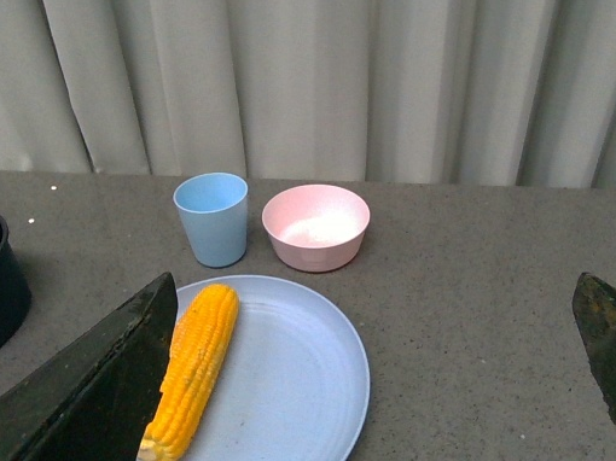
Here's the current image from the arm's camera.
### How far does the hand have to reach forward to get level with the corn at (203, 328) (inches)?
8.0

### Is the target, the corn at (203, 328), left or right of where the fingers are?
left

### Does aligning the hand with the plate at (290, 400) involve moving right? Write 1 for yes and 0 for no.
0

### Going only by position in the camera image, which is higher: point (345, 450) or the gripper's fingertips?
the gripper's fingertips

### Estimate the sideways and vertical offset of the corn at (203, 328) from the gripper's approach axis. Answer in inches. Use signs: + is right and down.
-4.3, 9.3

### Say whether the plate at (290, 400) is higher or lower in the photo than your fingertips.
lower

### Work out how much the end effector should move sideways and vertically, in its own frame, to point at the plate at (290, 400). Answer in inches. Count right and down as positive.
-1.5, 10.9

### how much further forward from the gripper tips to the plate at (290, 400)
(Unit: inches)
6.5

